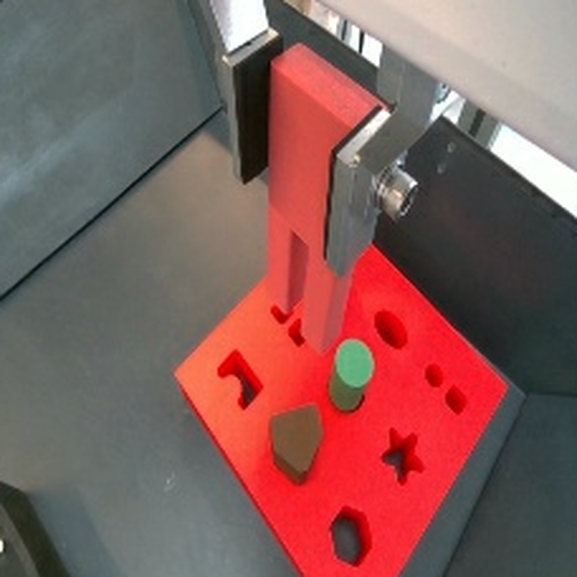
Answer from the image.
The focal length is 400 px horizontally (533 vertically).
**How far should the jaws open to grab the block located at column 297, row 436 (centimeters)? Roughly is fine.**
About 4 cm.

